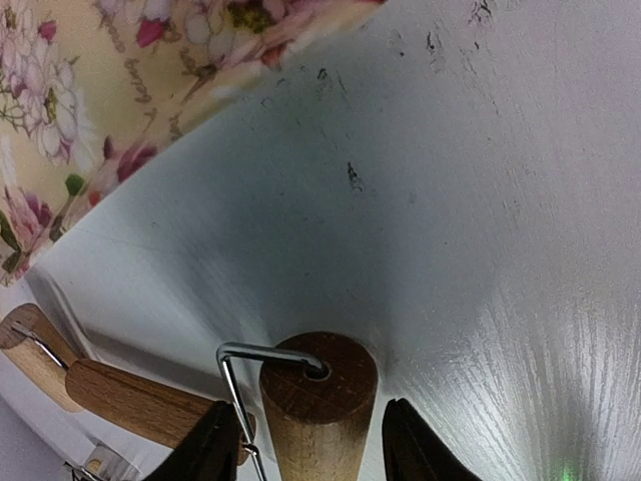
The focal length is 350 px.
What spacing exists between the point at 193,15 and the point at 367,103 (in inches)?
1.55

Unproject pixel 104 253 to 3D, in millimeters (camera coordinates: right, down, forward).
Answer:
(-72, 4, 104)

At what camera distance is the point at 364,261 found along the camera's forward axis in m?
0.079

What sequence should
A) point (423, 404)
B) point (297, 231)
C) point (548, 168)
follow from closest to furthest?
point (548, 168) → point (297, 231) → point (423, 404)

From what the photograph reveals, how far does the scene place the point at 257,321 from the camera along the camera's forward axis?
0.098 meters

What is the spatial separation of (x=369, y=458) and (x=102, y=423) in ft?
0.731

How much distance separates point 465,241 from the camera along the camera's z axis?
7.0cm

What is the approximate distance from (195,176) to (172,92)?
2.1 cm

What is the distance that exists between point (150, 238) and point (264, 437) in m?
0.103

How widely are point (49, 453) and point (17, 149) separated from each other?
907 millimetres

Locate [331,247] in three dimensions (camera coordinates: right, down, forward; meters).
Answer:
(0.004, 0.001, 0.079)

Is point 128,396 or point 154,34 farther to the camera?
point 128,396

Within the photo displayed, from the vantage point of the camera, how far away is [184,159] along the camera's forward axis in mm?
77

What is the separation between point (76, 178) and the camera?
0.283 ft

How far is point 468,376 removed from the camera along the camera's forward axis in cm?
8.9

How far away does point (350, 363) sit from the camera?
86 mm

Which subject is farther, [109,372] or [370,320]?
[109,372]

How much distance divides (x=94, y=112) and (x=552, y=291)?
124 mm

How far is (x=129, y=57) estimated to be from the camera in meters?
0.064

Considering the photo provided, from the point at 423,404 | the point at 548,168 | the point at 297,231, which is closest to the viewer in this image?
the point at 548,168

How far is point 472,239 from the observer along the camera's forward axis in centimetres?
6.9

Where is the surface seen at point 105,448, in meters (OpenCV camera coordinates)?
(-0.215, 0.215, 0.269)

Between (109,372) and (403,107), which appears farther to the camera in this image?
(109,372)
